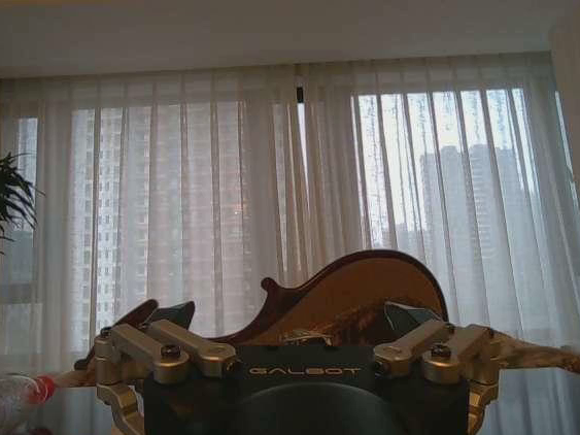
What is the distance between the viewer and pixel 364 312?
1609 millimetres

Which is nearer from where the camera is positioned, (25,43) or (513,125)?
(25,43)

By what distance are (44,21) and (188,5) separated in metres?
0.713

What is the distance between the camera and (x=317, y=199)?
2576 millimetres

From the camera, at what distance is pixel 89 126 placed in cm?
259.7

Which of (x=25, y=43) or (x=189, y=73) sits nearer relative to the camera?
(x=25, y=43)

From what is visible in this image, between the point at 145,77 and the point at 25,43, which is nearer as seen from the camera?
the point at 25,43

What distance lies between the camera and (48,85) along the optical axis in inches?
103.46

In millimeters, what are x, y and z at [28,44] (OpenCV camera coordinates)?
(-1387, -917, 2057)

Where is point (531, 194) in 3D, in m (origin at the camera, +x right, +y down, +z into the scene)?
(1.541, -0.148, 2.633)

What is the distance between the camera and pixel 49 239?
8.101 ft

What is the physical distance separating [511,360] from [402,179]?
63.68 inches

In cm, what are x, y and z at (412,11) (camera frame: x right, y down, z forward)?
(61.0, -102.5, 202.2)

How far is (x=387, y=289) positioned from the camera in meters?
1.808

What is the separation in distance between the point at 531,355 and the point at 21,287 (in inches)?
105.27

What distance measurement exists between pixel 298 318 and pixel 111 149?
167.9 cm

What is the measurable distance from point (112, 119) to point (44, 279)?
111.5 cm

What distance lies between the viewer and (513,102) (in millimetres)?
2738

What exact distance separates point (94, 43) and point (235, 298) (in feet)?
5.362

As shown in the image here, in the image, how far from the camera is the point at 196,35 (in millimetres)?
2094

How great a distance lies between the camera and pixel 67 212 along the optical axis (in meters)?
2.499
